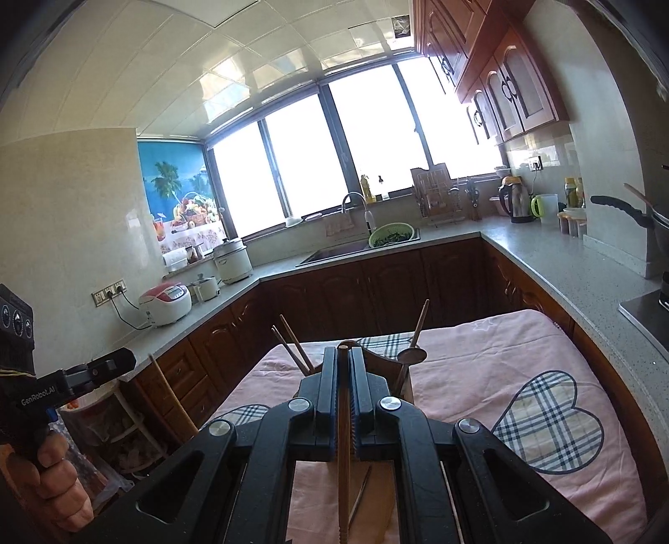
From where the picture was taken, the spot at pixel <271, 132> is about 205.9 cm away.
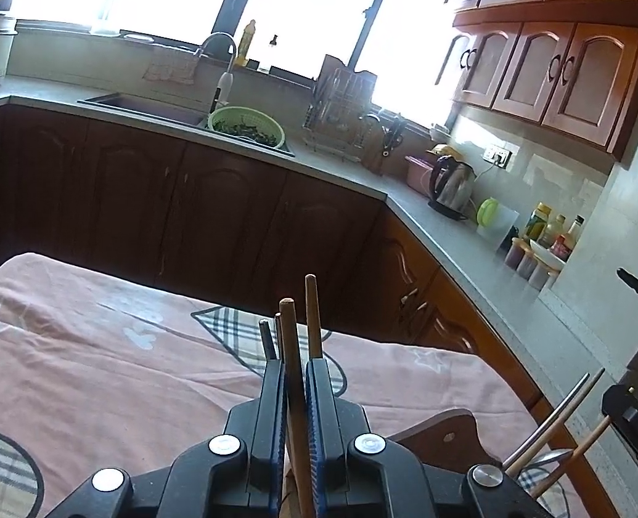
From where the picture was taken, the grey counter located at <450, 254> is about 95.6 cm away.
